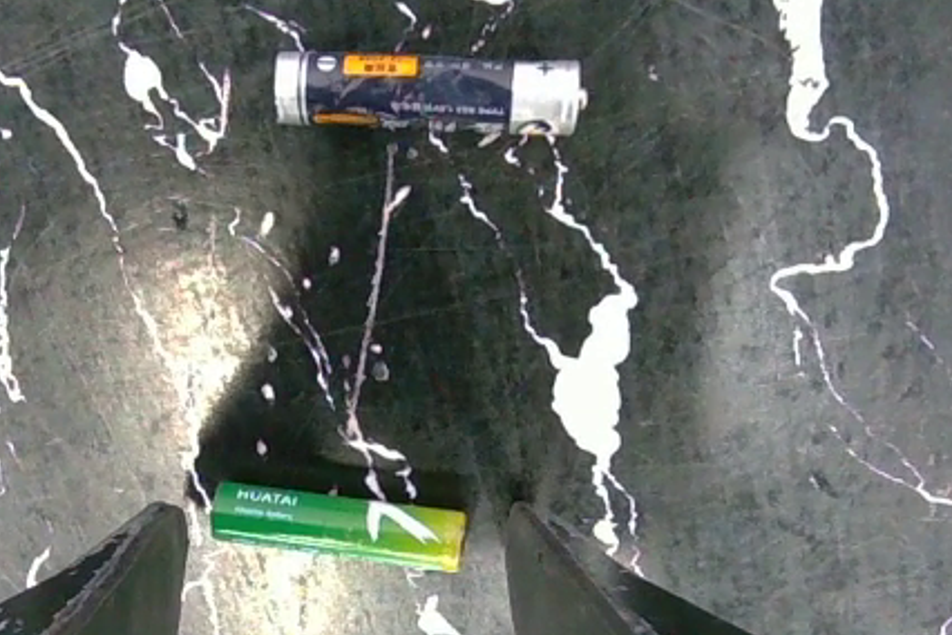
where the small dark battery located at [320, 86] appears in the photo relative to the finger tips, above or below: above
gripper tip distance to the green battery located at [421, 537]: 1.3 centimeters
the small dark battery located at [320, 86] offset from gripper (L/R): left by 0.3 centimeters
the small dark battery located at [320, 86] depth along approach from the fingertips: 3.2 centimeters
